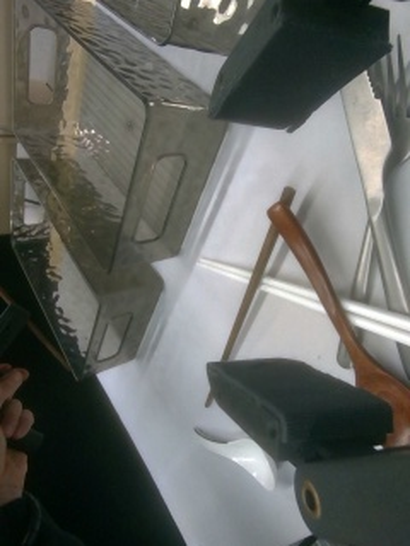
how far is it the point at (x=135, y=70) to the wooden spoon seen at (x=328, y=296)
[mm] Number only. 213
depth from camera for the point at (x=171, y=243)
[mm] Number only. 351
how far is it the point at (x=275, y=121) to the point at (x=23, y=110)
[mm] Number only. 431
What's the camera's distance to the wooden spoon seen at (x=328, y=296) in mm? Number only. 230
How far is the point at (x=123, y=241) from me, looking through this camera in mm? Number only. 305
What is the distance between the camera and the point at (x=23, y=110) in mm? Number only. 433
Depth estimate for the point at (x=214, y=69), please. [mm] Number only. 289
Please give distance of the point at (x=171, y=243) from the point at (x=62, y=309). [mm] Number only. 241
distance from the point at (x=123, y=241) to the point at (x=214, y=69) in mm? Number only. 153
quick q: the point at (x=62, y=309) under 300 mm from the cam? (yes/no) no
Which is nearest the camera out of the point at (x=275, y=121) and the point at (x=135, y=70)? point at (x=275, y=121)
